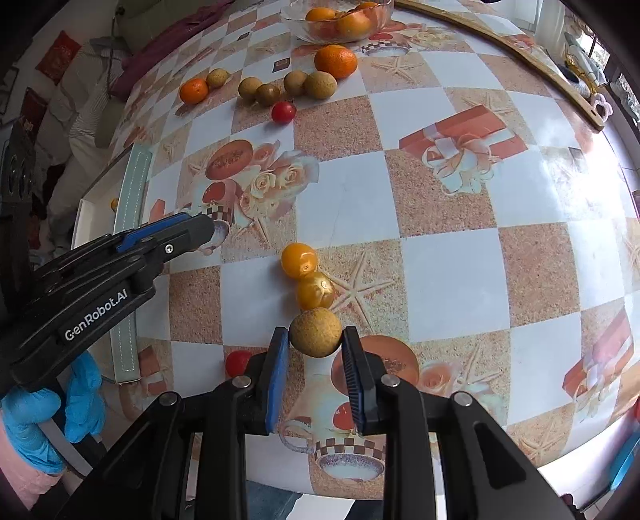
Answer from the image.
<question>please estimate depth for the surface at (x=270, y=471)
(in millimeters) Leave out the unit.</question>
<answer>141</answer>
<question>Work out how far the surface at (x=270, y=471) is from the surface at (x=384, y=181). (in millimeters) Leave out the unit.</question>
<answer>226</answer>
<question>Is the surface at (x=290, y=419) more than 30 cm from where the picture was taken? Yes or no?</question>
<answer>no</answer>
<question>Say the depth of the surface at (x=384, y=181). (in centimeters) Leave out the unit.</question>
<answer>14.9</answer>
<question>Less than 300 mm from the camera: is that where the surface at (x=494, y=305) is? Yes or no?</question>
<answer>yes</answer>
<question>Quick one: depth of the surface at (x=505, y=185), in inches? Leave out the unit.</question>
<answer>4.7</answer>
